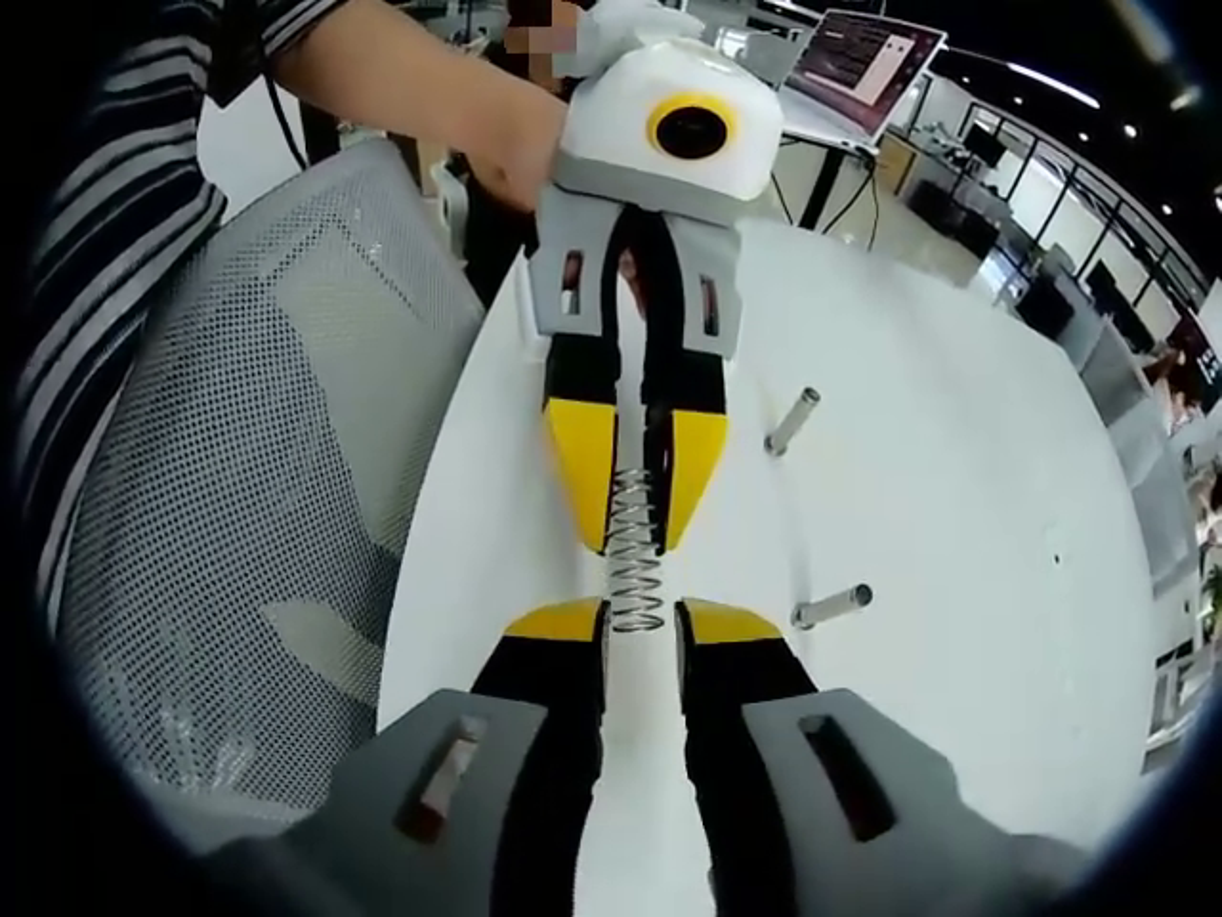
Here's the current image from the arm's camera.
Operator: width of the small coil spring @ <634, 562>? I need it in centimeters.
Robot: roughly 1.5 cm
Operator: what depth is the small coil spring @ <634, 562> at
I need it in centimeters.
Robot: roughly 12.3 cm
